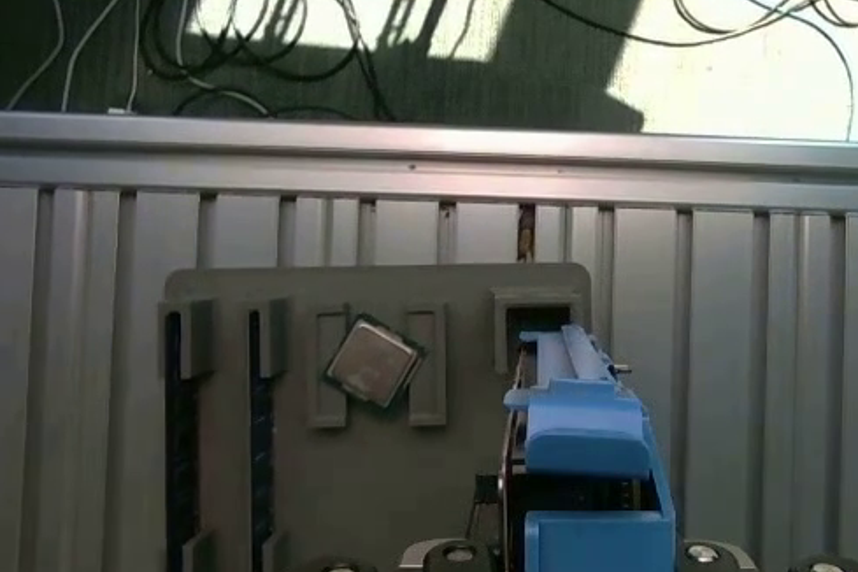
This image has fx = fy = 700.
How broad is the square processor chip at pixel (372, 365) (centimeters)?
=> The square processor chip at pixel (372, 365): about 3.4 centimeters.
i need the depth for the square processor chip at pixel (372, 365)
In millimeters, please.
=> Depth: 324 millimeters.
